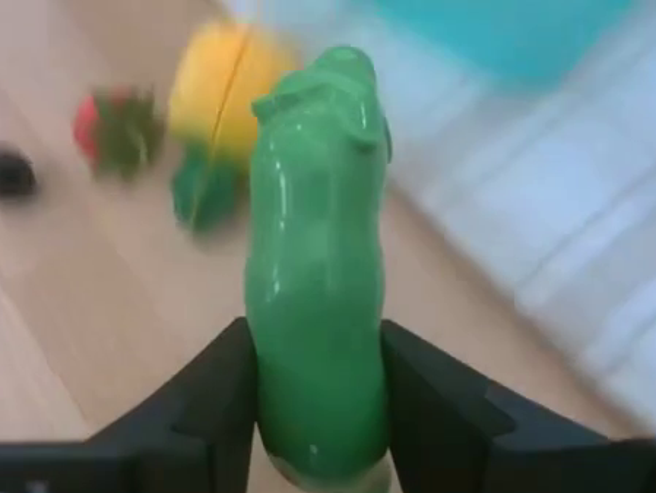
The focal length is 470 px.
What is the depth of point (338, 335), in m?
0.087
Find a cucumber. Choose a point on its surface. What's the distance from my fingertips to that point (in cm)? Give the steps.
Where the fingertips would meet: pixel (325, 339), depth: about 10.9 cm
Cucumber: pixel (314, 268), depth: about 8.7 cm
Forward = object depth - fingertip depth = 8.7 - 10.9 = -2.2 cm
Right of the fingertips: about -0.4 cm
Down from the fingertips: about -1.7 cm
Straight-line distance = sqrt(forward^2 + right^2 + down^2) = sqrt((-2.2)^2 + (-0.4)^2 + (-1.7)^2) = 2.8 cm
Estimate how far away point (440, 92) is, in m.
0.204
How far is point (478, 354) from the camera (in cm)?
17.1
